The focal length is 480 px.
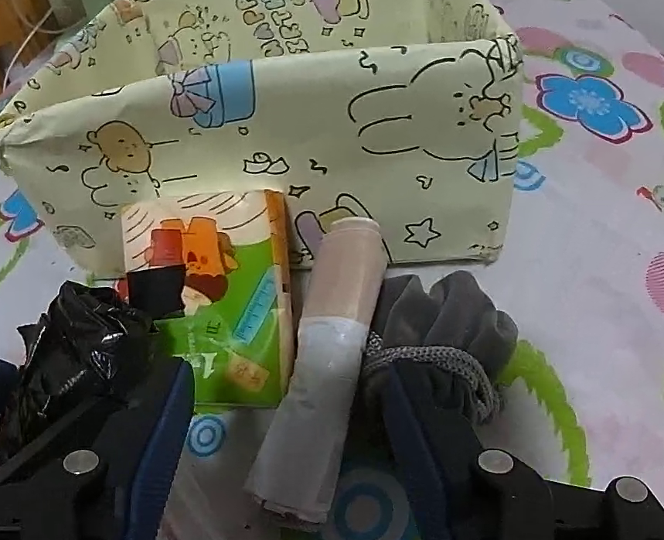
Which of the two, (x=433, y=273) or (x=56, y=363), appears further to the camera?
(x=433, y=273)

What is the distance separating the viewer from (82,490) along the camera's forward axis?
65 millimetres

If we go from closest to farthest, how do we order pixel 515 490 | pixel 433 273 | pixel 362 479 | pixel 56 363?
pixel 515 490
pixel 56 363
pixel 362 479
pixel 433 273

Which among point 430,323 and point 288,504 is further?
point 430,323

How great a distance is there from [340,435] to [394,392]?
0.115 ft

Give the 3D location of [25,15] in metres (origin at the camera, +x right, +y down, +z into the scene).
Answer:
(-0.440, -0.372, 0.515)

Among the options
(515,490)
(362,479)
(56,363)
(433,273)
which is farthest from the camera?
(433,273)

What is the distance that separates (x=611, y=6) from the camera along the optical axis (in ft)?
1.833

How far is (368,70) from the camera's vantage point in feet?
0.419

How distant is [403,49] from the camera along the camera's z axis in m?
0.125

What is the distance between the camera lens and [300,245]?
18.7 cm

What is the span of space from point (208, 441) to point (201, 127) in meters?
0.109

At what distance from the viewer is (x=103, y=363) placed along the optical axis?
123mm

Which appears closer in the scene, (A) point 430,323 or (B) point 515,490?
(B) point 515,490

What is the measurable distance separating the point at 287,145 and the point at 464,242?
79mm

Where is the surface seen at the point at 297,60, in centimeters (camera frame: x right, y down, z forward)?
(-0.9, -6.0, 12.8)

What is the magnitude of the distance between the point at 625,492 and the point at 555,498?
0.014 metres

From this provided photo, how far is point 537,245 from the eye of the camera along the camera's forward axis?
0.198 m

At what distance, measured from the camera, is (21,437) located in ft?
0.364

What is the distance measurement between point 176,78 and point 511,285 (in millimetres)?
148

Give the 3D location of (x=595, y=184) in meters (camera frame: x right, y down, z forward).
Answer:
(0.138, -0.042, 0.218)

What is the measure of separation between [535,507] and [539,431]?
0.090 meters

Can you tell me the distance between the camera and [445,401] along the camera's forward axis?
128 mm
